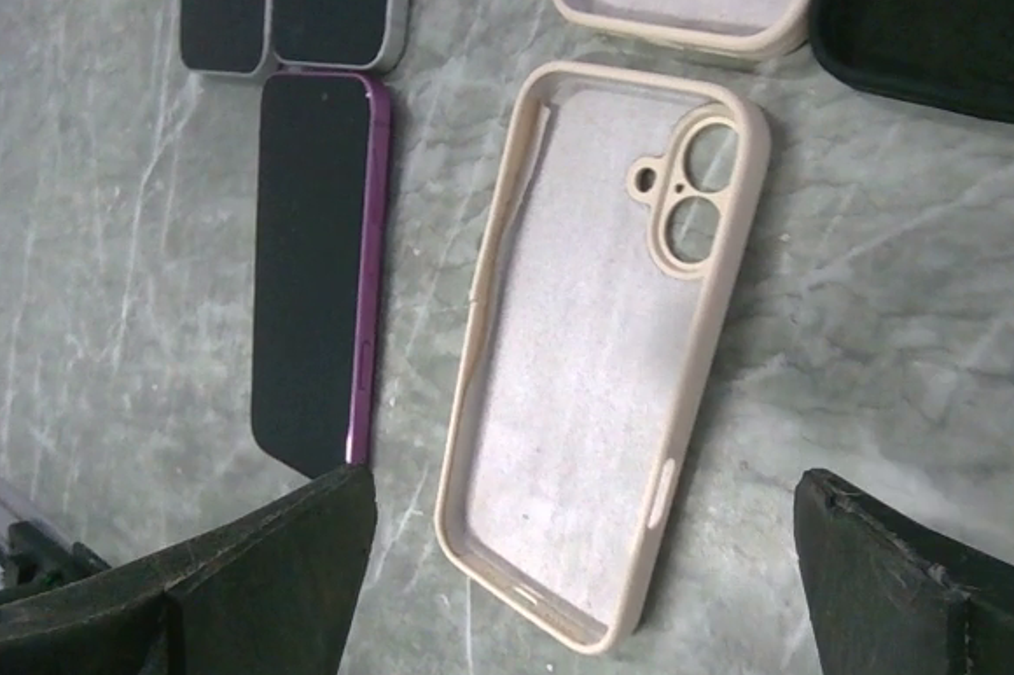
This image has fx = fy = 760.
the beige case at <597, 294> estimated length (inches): 6.1
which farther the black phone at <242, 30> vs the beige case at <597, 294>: black phone
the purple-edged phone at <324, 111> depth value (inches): 10.2
